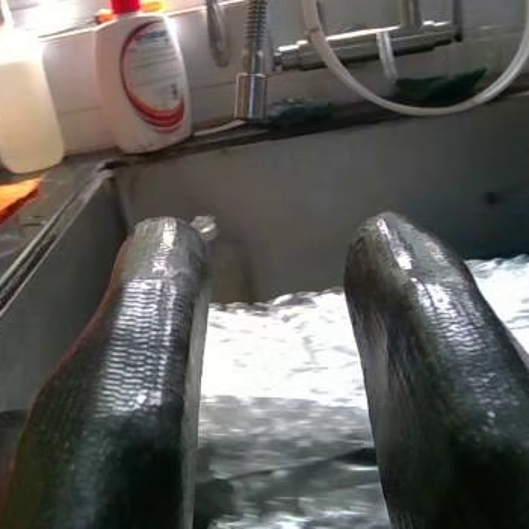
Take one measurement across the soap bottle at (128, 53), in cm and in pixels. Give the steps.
True size ≈ 8.1 cm
Opposite edges: (95, 59), (177, 45)
Size in the image = √((177 − 95)² + (59 − 45)²) = 83 px
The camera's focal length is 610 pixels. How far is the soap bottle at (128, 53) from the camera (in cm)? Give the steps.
Depth = focal length × true size ÷ size in the image = 610 × 8.1 ÷ 83 = 59.5 cm
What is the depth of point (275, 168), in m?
0.60
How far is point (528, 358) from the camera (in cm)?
6.4
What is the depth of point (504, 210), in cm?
61.6
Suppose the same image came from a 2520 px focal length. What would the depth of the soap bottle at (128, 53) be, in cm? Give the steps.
Depth = focal length × true size ÷ size in the image = 2520 × 8.1 ÷ 83 = 245.9 cm
